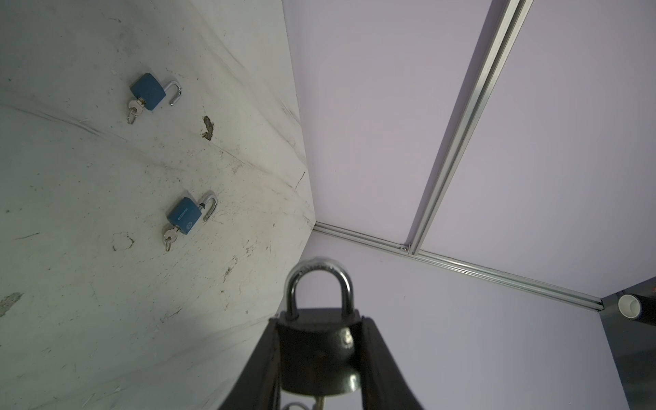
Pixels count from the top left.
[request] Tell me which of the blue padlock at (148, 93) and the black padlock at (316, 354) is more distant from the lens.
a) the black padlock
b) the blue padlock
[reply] b
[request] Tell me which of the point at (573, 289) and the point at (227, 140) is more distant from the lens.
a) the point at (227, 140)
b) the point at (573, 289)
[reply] b
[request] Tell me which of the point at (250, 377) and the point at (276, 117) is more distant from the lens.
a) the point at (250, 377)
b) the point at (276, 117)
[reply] b
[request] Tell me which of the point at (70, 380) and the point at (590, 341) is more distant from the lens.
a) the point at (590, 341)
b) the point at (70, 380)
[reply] a
